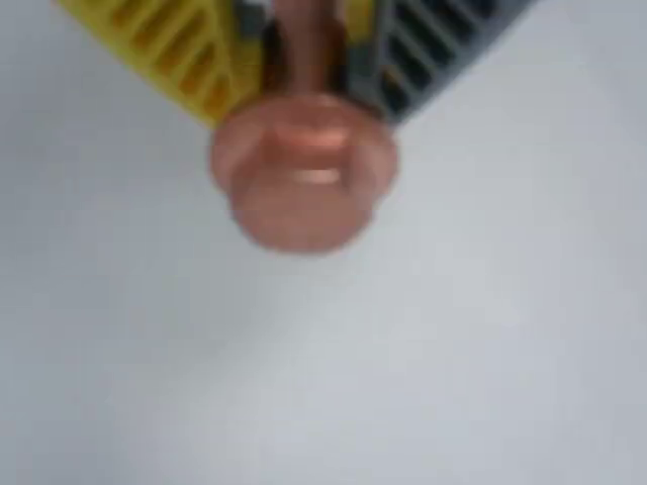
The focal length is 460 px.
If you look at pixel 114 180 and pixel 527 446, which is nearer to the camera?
pixel 114 180

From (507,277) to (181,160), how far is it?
0.154 meters

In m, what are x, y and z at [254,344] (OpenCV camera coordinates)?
(-0.023, 0.043, 0.185)

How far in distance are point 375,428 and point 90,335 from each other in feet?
0.415

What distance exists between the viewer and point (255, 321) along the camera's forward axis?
0.183 meters

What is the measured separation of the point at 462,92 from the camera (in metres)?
0.193

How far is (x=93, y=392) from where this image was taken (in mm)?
170

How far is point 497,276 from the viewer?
0.699 feet

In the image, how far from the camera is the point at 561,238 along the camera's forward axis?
22.0 cm

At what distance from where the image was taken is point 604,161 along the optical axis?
220mm

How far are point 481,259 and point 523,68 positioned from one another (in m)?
0.084

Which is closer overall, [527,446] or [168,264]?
[168,264]

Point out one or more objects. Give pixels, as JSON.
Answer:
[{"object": "copper bolt", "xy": [302, 178]}]

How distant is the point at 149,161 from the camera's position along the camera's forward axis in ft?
0.529

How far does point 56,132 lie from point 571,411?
268 mm

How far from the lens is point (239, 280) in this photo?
178 millimetres

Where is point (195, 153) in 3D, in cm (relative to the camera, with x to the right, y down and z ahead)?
(-4.2, -3.0, 16.5)
